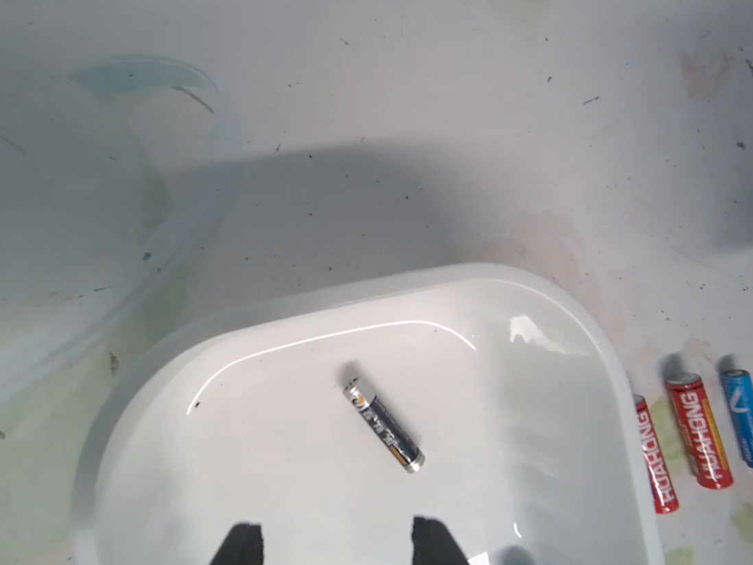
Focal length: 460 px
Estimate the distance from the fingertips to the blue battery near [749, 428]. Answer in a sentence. From the end effector fingertips to the blue battery near [749, 428] it is 22.7 centimeters.
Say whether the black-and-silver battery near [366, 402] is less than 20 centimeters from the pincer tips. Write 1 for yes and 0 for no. 1
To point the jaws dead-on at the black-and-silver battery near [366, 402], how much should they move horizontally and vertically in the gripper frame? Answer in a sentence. The in-plane displacement from the gripper axis to the black-and-silver battery near [366, 402] amounts to 1.2 centimeters to the right and 4.7 centimeters down.
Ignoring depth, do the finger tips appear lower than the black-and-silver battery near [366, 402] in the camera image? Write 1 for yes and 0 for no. 1.
